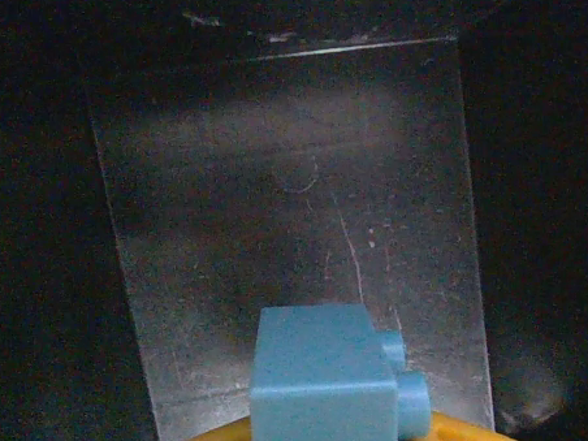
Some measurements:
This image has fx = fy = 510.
Report the depth value at the spot at x=353, y=405. -> 6.1cm
Could you estimate how far the spot at x=215, y=345 is from the camera? -> 13.8cm
In this picture, how far from the camera is the spot at x=242, y=324? -> 13.8cm
please estimate depth for the spot at x=137, y=69 -> 12.9cm
What's the range from the camera to the spot at x=489, y=251? -> 13.2cm
need distance the spot at x=137, y=69 to the spot at x=353, y=405 -> 10.1cm
I'd like the distance from the camera to the spot at x=303, y=182. -> 13.6cm
